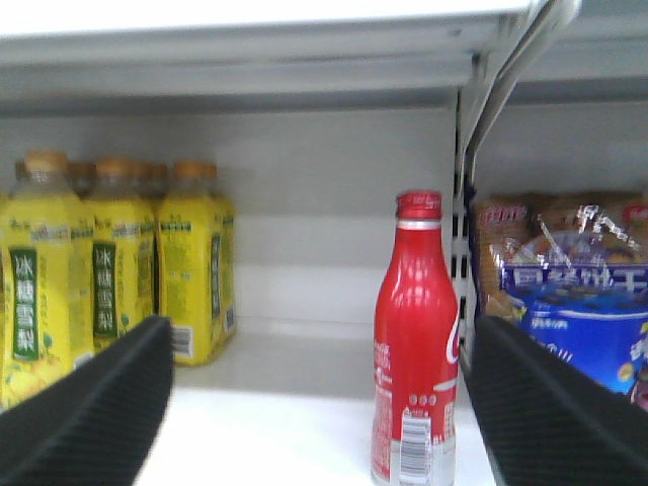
Which is nearer to us in this shot, the surface at (74, 336) or the surface at (95, 135)? Tell me briefly. the surface at (74, 336)
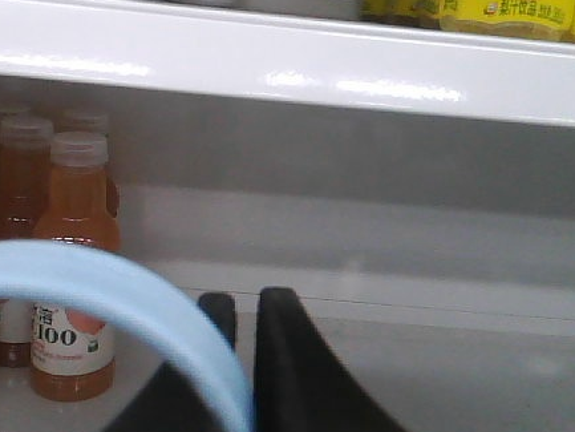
Which is nearer to us in this shot, the surface at (461, 326) or the surface at (418, 83)? Tell me briefly. the surface at (418, 83)
